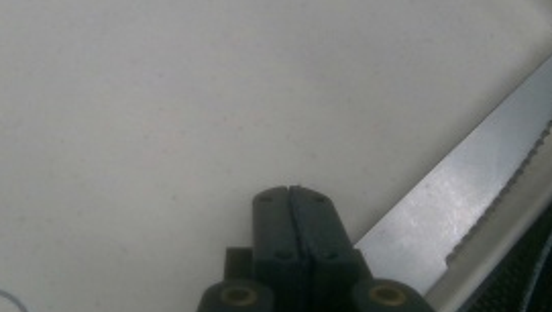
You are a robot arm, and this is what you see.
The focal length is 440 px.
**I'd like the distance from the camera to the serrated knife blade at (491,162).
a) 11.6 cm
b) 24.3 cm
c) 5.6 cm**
a

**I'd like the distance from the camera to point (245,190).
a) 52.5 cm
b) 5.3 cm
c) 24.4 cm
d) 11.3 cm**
d

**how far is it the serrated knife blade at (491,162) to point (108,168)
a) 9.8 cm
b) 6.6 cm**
a

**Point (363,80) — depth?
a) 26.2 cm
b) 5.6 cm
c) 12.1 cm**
c

